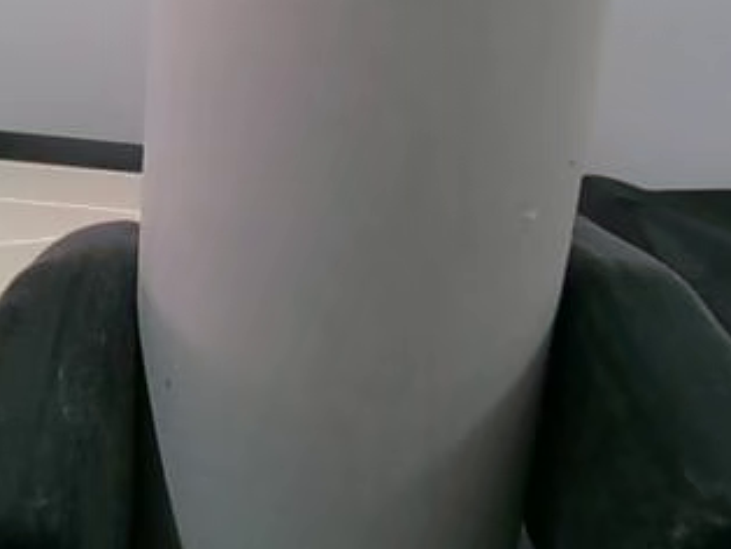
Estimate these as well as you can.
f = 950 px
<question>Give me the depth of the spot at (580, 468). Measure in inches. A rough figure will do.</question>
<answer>3 in</answer>
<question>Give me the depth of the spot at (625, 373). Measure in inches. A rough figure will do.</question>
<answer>3 in</answer>
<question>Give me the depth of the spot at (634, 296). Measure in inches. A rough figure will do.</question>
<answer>3 in</answer>
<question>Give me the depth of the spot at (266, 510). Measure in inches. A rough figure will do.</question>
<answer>3 in</answer>
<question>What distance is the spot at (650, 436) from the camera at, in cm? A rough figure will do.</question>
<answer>7 cm</answer>
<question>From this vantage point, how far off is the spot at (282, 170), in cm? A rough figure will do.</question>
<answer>6 cm</answer>
